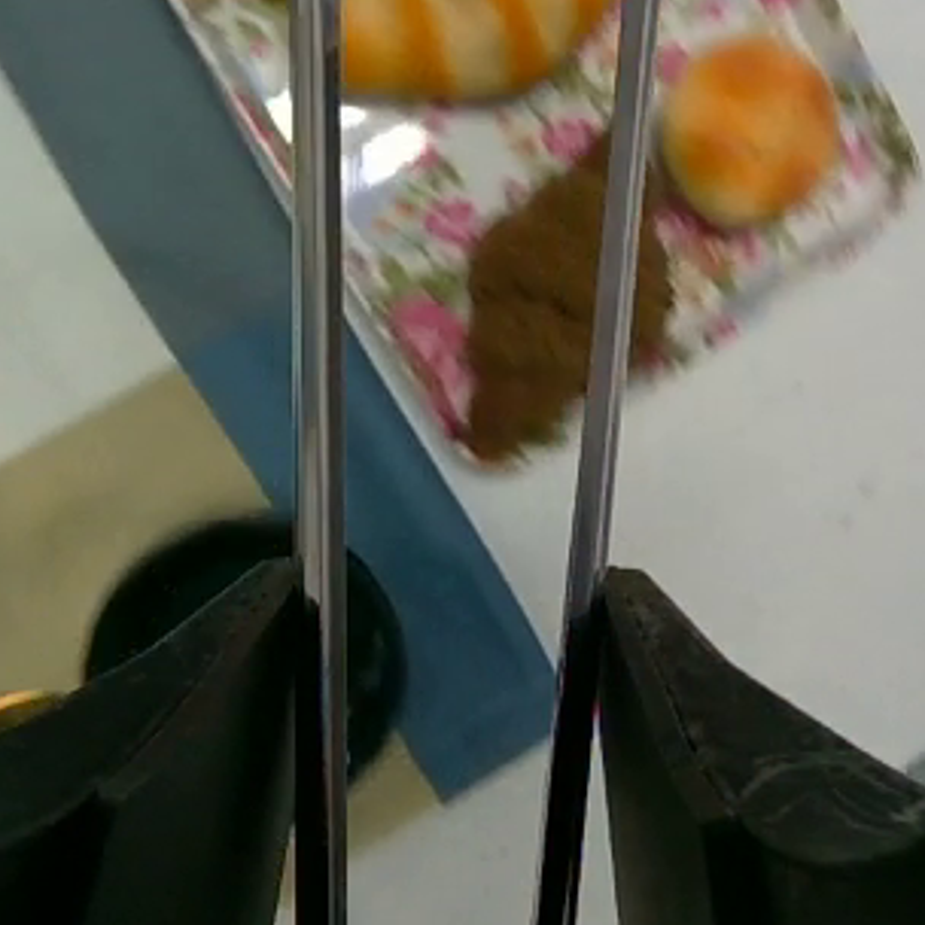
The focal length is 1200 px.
Suppose the bun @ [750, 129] gets bumped leftward in the photo. Does that move it toward the centre?
Yes
If this image were projected onto a see-through screen, is the bun on the right or left for viewers on the projector's side?
Right
